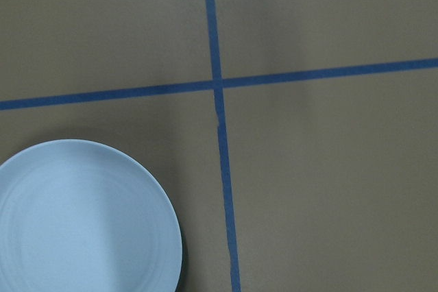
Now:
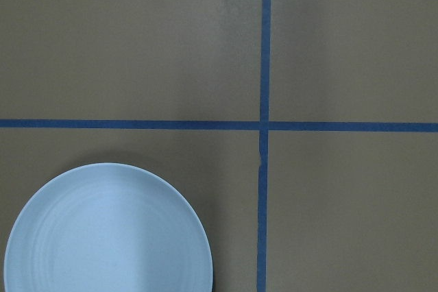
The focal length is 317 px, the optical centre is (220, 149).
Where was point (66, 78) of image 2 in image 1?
[3, 56]
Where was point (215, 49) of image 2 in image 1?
[158, 7]
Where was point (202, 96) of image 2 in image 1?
[150, 60]
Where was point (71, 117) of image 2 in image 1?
[15, 97]
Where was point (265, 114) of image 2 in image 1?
[218, 72]
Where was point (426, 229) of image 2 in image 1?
[386, 169]
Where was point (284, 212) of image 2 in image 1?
[247, 169]
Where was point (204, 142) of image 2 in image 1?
[158, 107]
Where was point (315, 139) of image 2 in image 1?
[271, 92]
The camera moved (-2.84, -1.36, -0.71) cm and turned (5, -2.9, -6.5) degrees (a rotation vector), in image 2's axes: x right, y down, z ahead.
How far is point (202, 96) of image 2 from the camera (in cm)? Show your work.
Match in image 1: (150, 60)
Lens distortion: small
Corrected for the turn = (150, 60) rotated by (-5, 2.9, 6.5) degrees = (177, 84)
Shift in x = 177 - 202 = -25 px
Pixels from centre = 177 - 220 = -43 px
Depth = (focal length × move right - pixels from centre × move ahead) / shift = (317 × (-2.84) - (-43) × (-0.71)) / (-25) = (-900.28 - 30.53) / (-25) = -930.81 / (-25) = 37.2 cm
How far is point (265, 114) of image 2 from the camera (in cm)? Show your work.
Match in image 1: (218, 72)
Lens distortion: small
Corrected for the turn = (218, 72) rotated by (-5, 2.9, 6.5) degrees = (241, 102)
Shift in x = 241 - 265 = -24 px
Pixels from centre = 241 - 220 = 21 px
Depth = (focal length × move right - pixels from centre × move ahead) / shift = (317 × (-2.84) - 21 × (-0.71)) / (-24) = (-900.28 - (-14.91)) / (-24) = -885.37 / (-24) = 36.9 cm
